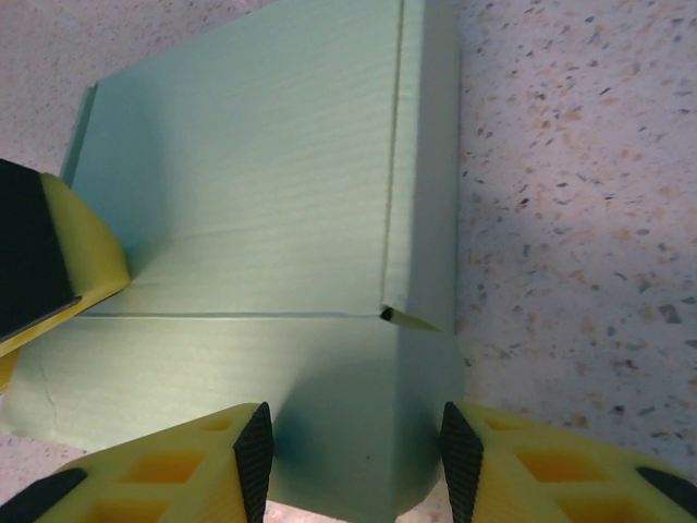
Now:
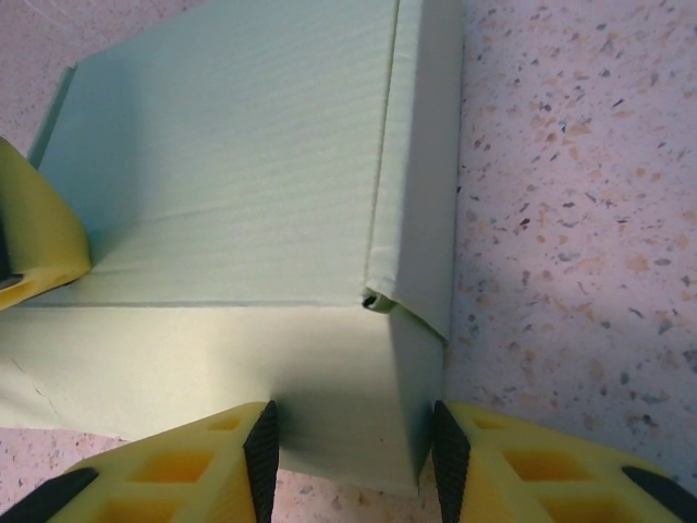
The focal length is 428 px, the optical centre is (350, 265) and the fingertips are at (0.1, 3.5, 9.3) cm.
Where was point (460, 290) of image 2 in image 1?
[469, 263]
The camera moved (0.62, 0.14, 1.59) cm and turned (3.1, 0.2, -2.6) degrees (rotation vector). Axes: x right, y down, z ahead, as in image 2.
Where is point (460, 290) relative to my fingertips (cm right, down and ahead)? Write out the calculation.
In image 1: (469, 263)
Lens distortion: small
Without the rotation = (469, 263) rotated by (-3.1, -0.2, 2.6) degrees = (467, 292)
Disparity in x = 467 - 460 = 7 px, too small to triangulate
Depth by eye ≈ 10.7 cm
Right of the camera = (x - centre x) · depth / focal length = (460 - 350) · 10.7 / 428 = 2.8 cm
Down from the camera = (y - centre y) · depth / focal length = (290 - 265) · 10.7 / 428 = 0.6 cm
From the fingertips = (right, down, depth) - fingertips = (2.8, 0.6, 10.7) - (0.1, 3.5, 9.3) = (2.7, -2.9, 1.4) cm
Between the fingers? no
